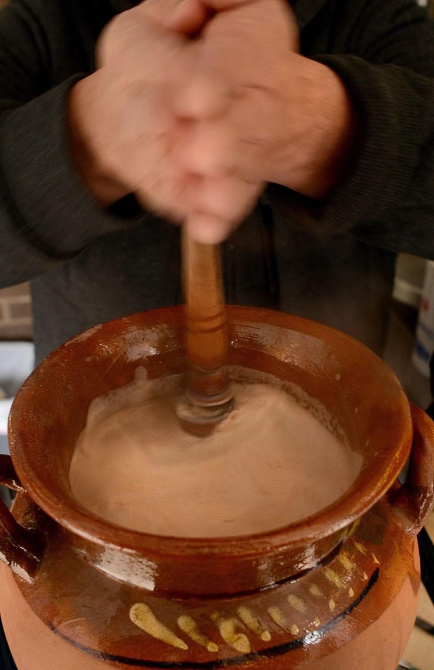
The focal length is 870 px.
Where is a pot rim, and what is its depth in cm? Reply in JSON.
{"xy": [233, 543], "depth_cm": 43.0}
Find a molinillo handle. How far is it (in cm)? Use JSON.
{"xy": [204, 335], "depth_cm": 54.9}
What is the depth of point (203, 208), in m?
0.495
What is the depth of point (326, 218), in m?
0.591
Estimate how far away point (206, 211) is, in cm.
49.5
